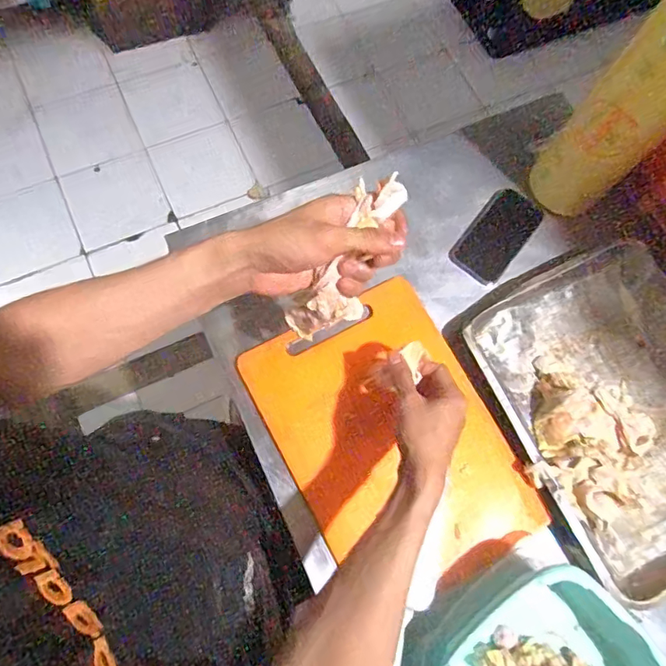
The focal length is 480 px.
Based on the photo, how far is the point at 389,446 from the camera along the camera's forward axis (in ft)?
1.879

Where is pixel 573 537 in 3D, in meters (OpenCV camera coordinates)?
(0.282, 0.239, 0.567)

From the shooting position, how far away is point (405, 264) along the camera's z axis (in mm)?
665

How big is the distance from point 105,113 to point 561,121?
151.6 centimetres

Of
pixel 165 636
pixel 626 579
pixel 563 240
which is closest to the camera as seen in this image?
pixel 165 636

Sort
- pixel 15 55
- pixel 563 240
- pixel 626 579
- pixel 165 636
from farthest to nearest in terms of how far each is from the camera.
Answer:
pixel 15 55, pixel 563 240, pixel 626 579, pixel 165 636

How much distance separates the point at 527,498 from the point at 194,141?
1.595 metres

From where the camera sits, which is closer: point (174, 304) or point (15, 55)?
point (174, 304)

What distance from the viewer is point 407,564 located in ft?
1.272

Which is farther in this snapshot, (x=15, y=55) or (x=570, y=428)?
(x=15, y=55)

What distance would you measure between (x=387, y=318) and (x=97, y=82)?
4.981 feet

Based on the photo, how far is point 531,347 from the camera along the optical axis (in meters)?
0.635

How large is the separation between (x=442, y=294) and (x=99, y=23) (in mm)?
1538

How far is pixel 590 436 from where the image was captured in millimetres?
582

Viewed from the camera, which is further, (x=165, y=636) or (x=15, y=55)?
(x=15, y=55)

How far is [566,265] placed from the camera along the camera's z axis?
2.053 ft

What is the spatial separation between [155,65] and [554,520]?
1747mm

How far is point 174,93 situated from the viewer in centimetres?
161.7

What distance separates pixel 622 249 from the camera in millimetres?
646

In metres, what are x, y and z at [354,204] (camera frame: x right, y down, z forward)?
(0.018, -0.107, 0.401)

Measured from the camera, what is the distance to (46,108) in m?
1.604

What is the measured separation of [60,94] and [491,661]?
188.8 centimetres

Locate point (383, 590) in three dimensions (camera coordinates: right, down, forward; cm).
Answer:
(3.9, 19.9, 37.5)
